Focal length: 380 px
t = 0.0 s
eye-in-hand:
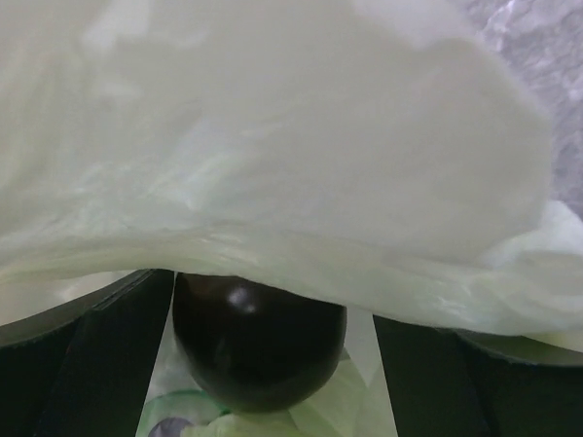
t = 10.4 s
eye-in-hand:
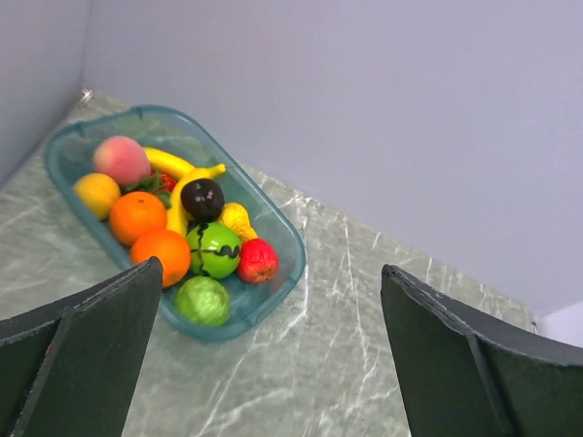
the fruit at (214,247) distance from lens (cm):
51.7
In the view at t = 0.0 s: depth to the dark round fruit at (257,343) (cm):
12.2
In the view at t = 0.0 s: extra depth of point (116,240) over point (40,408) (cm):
8.5
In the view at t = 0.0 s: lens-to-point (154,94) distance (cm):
18.3
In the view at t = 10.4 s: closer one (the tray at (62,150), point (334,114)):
tray at (62,150)
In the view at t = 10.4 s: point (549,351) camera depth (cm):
6.7
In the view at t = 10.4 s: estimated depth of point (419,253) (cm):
87.7
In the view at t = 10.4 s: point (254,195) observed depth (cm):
61.8
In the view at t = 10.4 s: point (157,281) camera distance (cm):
14.6
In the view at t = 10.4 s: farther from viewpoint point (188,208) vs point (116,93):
point (116,93)
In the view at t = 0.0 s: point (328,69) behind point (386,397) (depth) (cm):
2.8
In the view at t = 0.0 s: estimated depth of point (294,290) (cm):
13.2
